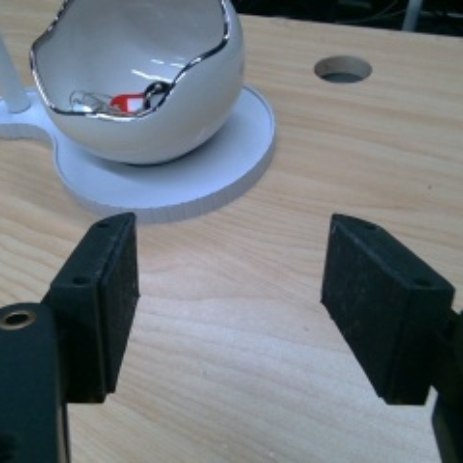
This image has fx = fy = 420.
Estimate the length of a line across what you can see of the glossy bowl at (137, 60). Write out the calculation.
Real size ≈ 12.8 cm
Edges: (35, 81), (242, 81)
Size in the image = 242 - 35 = 207 px
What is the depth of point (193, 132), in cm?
25.2
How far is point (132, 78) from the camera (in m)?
0.314
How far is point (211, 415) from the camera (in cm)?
19.3
